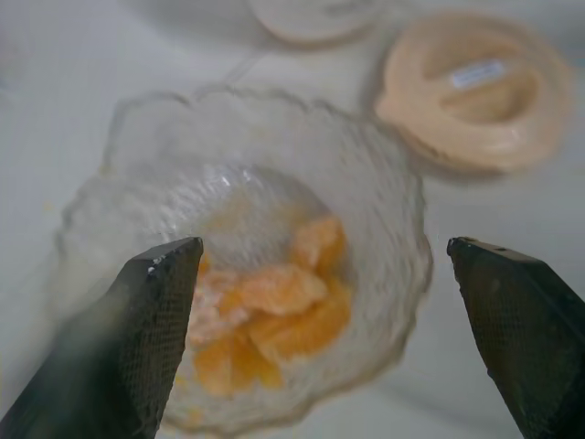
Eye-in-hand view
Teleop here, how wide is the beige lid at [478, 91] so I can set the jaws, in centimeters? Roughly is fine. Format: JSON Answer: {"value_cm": 13}
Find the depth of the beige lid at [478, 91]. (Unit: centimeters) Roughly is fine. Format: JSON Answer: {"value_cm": 26}
